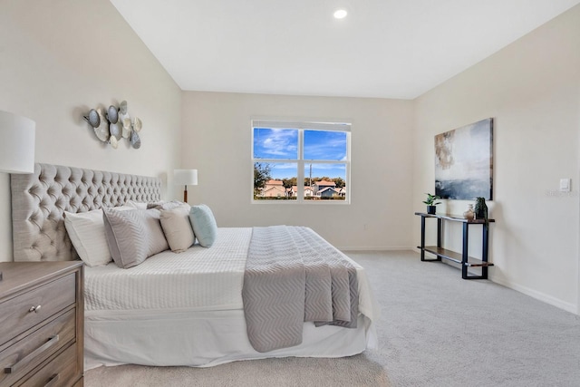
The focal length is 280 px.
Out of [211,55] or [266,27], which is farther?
[211,55]

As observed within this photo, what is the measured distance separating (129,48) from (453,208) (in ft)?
14.8

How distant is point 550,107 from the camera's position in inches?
108

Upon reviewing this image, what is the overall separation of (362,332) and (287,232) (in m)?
1.34

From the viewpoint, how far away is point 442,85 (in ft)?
14.1

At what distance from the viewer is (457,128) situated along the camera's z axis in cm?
397

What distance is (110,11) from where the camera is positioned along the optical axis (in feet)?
8.04

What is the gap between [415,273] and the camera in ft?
12.1

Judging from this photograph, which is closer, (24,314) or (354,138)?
(24,314)

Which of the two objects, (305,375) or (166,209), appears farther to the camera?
(166,209)

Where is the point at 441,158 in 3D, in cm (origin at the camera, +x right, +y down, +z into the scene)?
(233, -54, 428)

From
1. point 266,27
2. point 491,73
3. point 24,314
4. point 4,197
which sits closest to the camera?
point 24,314

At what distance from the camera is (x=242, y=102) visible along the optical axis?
186 inches

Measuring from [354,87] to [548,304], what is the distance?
3598 millimetres

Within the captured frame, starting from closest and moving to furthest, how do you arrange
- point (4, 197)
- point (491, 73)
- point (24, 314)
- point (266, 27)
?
point (24, 314), point (4, 197), point (266, 27), point (491, 73)

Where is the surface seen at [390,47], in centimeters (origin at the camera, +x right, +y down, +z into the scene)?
(116, -168, 321)

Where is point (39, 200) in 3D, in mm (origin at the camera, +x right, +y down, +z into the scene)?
(-1457, 42, 1619)

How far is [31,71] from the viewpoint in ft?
5.38

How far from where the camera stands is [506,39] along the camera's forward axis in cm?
306

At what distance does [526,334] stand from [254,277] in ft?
7.05

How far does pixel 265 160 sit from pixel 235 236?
88.9 inches

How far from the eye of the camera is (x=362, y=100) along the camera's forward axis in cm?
496

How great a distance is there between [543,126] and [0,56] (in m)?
4.29
